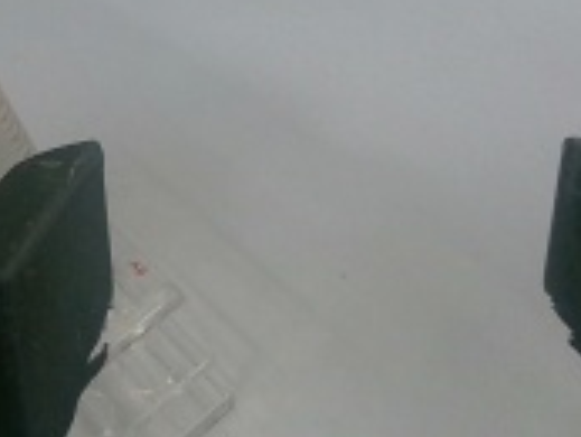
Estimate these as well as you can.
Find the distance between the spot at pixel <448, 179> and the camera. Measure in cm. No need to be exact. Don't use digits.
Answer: Twenty-nine centimetres
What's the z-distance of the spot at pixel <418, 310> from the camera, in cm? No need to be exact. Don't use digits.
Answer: Twenty-six centimetres
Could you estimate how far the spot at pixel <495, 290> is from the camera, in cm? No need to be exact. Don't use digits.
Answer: Twenty-six centimetres
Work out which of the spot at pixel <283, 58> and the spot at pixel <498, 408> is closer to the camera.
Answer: The spot at pixel <498, 408>
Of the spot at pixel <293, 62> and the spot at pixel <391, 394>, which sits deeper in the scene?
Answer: The spot at pixel <293, 62>
